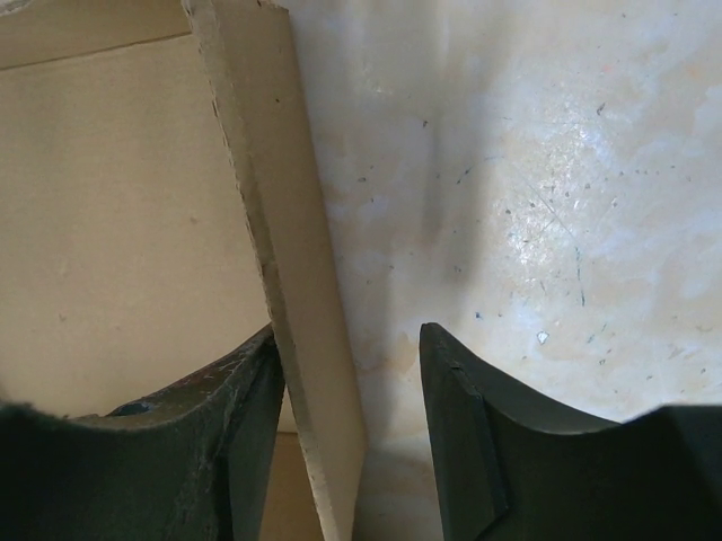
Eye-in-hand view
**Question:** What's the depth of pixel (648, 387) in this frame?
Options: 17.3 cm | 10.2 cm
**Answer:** 17.3 cm

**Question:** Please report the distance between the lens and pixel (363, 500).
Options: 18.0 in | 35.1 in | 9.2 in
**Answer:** 9.2 in

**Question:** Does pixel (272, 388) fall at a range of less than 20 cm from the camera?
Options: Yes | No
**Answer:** Yes

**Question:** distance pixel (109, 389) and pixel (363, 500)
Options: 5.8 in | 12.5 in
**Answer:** 5.8 in

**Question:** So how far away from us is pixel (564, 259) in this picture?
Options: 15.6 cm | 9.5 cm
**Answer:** 15.6 cm

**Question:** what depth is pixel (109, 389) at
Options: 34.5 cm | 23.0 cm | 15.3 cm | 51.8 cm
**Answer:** 23.0 cm

